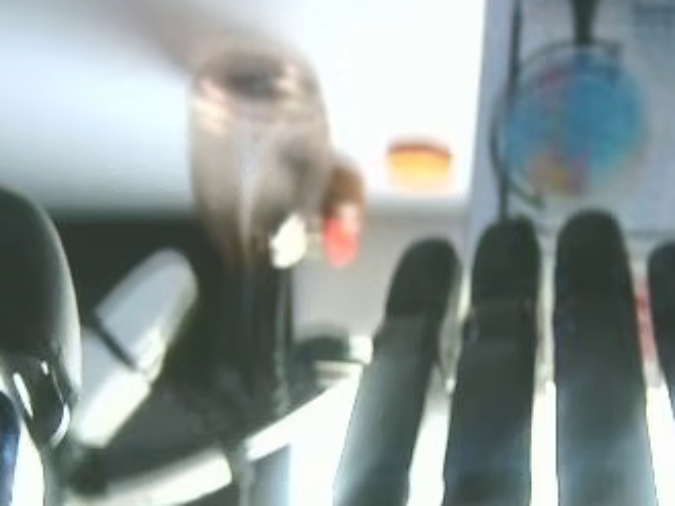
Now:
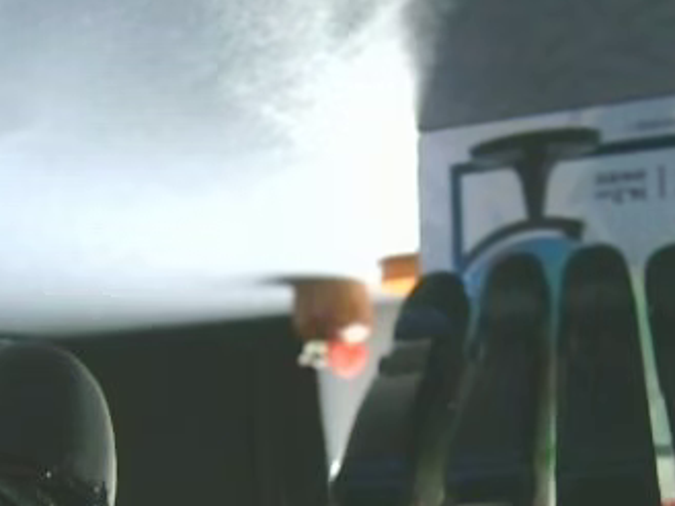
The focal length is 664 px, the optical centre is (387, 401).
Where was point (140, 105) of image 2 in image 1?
out of view
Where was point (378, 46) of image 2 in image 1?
out of view
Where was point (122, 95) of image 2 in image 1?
out of view
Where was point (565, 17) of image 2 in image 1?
out of view
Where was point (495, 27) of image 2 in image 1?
out of view
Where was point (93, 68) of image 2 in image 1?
out of view
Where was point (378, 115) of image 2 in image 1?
out of view
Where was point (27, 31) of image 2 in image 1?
out of view
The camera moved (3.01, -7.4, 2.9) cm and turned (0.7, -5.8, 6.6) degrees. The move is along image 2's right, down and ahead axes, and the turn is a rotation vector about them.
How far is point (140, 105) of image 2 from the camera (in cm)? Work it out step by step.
In image 1: out of view, so can't triangulate
Depth by eye ≈ 17.8 cm
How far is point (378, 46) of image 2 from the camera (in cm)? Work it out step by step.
In image 1: out of view, so can't triangulate
Depth by eye ≈ 15.0 cm
